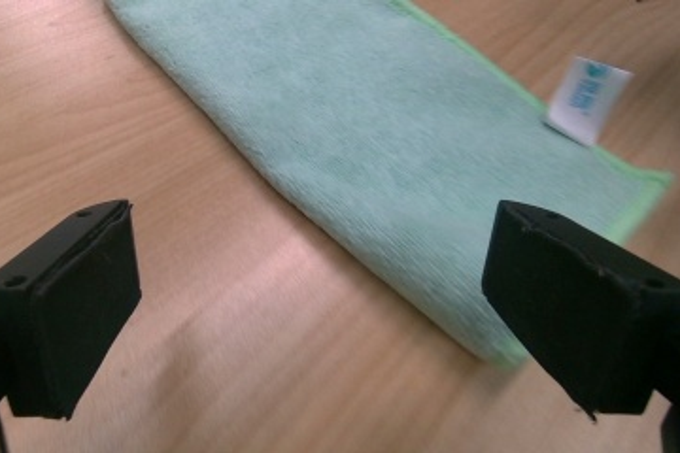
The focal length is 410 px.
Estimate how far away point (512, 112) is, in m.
0.179
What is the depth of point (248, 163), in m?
0.167
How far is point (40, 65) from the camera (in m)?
0.185
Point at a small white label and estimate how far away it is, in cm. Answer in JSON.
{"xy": [595, 80], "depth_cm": 16.0}
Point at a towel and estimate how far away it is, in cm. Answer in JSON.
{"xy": [391, 133], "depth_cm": 17.0}
